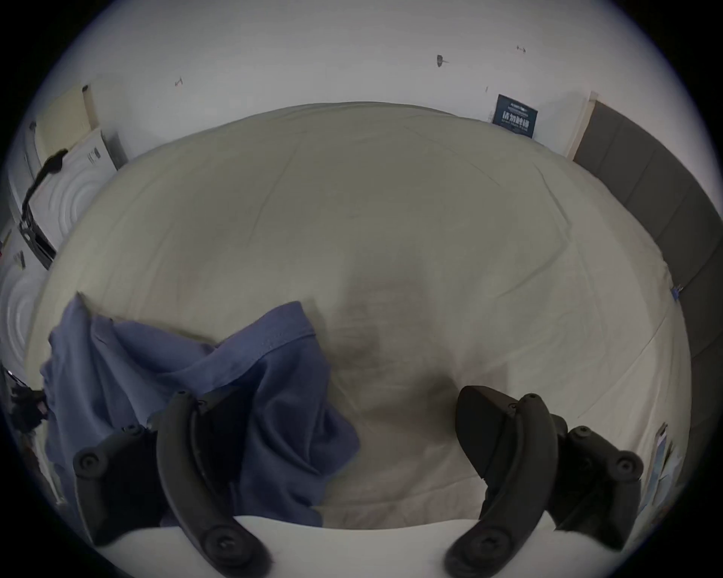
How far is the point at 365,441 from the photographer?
0.073m

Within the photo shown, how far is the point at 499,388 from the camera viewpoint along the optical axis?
3.24 inches

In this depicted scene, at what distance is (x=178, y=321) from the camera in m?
0.095

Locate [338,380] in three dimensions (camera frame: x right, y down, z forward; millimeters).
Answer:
(-10, 39, 86)

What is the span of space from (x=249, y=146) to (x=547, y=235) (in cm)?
37.8

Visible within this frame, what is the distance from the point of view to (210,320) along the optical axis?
0.097 meters

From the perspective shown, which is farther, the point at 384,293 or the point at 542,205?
the point at 542,205

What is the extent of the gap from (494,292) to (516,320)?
0.021 m

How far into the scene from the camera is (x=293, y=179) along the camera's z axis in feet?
0.558

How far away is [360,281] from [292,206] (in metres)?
0.085

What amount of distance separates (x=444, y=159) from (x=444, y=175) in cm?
4.6

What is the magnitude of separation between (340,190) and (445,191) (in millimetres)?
90

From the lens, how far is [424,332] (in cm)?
9.8

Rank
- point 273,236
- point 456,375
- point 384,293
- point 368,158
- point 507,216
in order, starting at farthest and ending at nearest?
point 368,158, point 507,216, point 273,236, point 384,293, point 456,375

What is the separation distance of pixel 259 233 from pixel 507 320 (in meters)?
0.163

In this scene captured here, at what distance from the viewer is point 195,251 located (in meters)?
0.124

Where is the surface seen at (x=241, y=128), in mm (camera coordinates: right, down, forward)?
(-258, -347, 325)

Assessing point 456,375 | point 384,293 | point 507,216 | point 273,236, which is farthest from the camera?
point 507,216

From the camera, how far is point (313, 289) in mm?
109

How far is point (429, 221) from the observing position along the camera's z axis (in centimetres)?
14.0

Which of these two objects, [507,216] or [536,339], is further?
[507,216]

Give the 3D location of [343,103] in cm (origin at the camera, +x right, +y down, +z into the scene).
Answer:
(-4.7, -49.8, 42.9)
